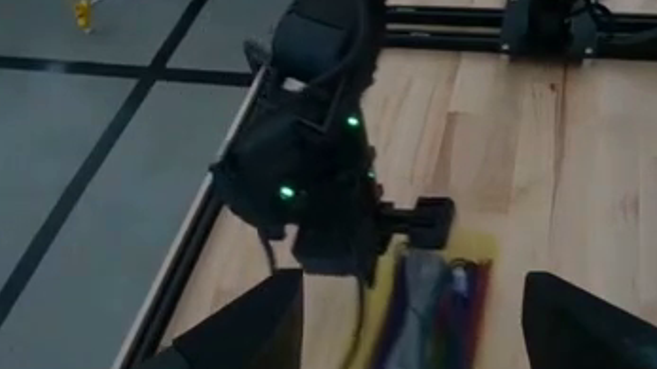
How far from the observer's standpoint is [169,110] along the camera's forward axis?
226.0 cm

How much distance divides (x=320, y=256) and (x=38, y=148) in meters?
2.051

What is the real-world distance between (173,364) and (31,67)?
2824 mm

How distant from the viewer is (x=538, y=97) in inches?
31.06

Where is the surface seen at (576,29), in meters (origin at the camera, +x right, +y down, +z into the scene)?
(0.333, -0.208, 0.804)

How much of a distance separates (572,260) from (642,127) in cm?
21.7

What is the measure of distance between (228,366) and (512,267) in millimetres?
612

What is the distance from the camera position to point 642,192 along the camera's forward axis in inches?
26.31

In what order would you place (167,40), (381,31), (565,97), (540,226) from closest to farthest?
(381,31) < (540,226) < (565,97) < (167,40)

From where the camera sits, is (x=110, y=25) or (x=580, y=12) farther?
(x=110, y=25)

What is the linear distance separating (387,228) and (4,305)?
1.674m

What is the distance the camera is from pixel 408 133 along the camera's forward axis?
0.789m

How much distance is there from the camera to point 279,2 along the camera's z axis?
2.562m

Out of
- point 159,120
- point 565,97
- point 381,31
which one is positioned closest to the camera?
point 381,31

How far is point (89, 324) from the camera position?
68.92 inches

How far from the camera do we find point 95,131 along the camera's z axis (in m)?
2.260

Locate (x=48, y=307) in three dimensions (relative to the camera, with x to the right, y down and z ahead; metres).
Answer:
(-0.809, 0.358, 1.817)

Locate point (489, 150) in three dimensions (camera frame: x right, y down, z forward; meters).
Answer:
(0.199, -0.042, 0.746)

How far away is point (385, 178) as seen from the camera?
749 mm

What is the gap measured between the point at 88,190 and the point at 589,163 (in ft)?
5.784

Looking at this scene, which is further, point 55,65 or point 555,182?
point 55,65

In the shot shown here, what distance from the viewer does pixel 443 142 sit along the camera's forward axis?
2.522 feet

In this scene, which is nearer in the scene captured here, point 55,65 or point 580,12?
point 580,12
